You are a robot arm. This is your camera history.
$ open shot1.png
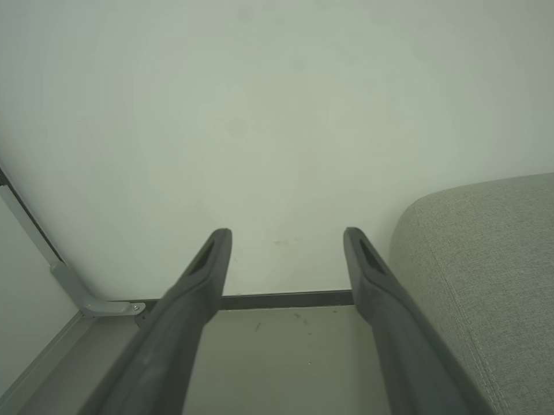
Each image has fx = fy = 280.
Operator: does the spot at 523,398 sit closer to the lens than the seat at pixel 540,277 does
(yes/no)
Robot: yes
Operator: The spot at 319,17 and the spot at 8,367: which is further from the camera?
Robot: the spot at 8,367
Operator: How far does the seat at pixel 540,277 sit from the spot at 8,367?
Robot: approximately 105.0 cm
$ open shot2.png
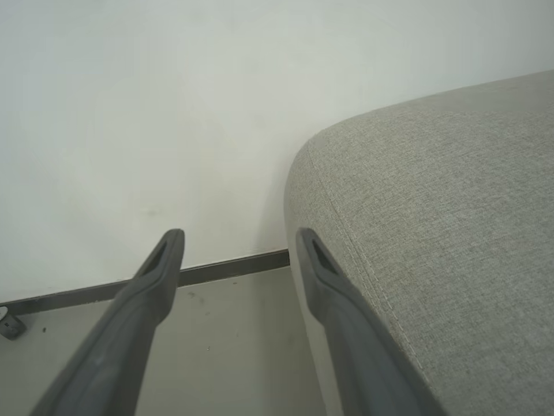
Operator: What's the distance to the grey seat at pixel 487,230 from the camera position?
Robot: approximately 17.5 cm
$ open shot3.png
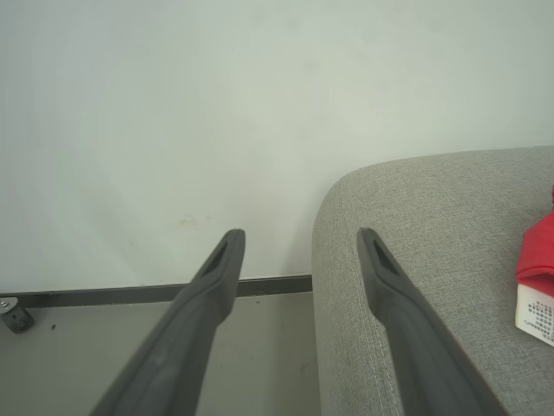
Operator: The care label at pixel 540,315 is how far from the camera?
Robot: approximately 13.3 cm
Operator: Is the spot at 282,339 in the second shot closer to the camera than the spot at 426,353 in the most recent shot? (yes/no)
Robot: no
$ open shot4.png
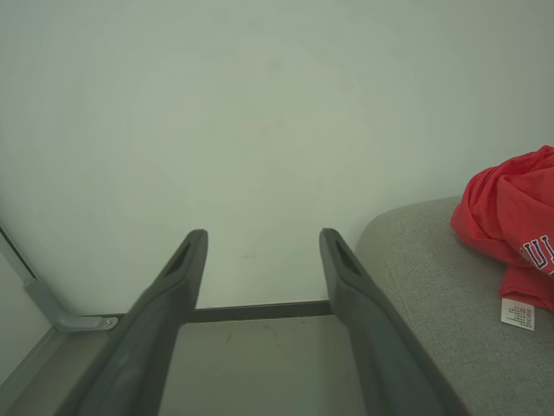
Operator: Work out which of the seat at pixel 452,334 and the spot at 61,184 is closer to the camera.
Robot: the seat at pixel 452,334
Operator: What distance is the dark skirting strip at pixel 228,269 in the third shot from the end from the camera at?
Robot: approximately 62.4 cm
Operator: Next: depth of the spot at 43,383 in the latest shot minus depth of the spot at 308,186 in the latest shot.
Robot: approximately 13.1 cm
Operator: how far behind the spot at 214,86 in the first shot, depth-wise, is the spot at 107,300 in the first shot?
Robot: approximately 38.2 cm
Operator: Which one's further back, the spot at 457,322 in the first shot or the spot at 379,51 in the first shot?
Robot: the spot at 379,51 in the first shot
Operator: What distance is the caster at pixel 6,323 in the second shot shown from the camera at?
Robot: approximately 56.9 cm
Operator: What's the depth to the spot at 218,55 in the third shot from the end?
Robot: approximately 38.1 cm
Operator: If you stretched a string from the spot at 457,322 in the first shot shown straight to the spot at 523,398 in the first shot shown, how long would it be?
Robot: approximately 8.4 cm
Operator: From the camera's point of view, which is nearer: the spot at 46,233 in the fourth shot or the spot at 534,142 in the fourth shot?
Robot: the spot at 534,142 in the fourth shot
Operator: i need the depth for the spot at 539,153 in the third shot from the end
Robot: approximately 21.3 cm
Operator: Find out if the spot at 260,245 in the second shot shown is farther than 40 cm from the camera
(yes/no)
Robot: yes
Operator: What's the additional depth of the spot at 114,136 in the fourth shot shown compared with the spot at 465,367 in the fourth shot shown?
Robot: approximately 34.7 cm
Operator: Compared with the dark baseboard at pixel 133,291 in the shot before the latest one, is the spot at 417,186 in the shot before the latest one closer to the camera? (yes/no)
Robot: yes
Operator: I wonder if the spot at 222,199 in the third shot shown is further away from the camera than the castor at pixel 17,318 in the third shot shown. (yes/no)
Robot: no
